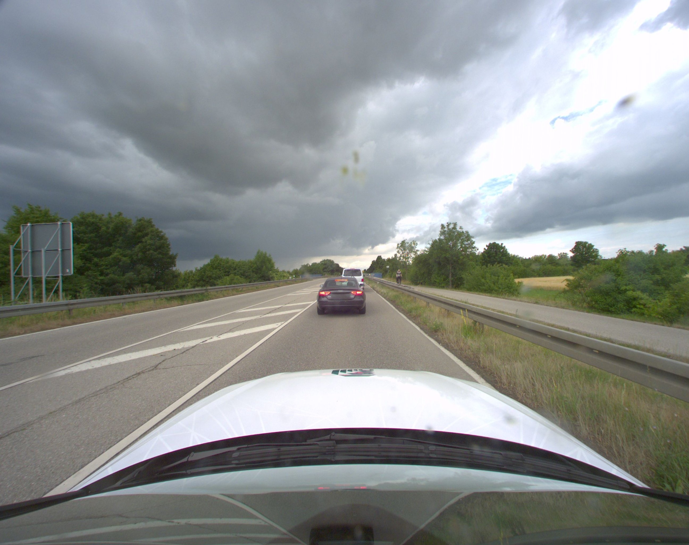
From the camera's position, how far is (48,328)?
25.0 ft

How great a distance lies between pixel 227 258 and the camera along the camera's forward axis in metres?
38.2

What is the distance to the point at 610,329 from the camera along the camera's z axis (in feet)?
21.4

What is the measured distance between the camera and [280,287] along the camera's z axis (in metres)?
31.0

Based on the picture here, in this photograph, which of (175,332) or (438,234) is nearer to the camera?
(175,332)

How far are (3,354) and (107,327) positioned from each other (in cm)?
251

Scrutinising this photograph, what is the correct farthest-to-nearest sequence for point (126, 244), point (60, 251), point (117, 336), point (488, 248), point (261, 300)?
point (488, 248) → point (126, 244) → point (261, 300) → point (60, 251) → point (117, 336)

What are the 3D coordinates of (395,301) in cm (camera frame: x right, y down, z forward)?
(228, 150, 1284)

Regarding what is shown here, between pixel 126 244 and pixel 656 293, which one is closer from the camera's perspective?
pixel 656 293

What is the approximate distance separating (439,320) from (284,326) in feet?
14.1

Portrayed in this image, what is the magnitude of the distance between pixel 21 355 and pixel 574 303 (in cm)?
1790

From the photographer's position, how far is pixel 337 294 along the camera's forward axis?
9026mm

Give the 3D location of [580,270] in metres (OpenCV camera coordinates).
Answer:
(10.14, 0.00, 11.33)

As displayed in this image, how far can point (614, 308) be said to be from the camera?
9.15m

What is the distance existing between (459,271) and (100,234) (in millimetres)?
32992

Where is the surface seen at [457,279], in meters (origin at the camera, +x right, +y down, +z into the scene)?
(10.27, 0.82, 24.59)

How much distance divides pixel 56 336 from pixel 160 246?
71.9 ft

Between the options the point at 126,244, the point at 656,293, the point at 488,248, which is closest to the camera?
the point at 656,293

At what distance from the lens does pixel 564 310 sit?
9652 millimetres

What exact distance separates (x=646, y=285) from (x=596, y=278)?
50.7 inches

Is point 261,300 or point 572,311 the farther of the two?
point 261,300

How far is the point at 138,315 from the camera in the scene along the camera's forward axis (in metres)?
10.1

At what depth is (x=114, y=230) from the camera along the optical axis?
2323cm
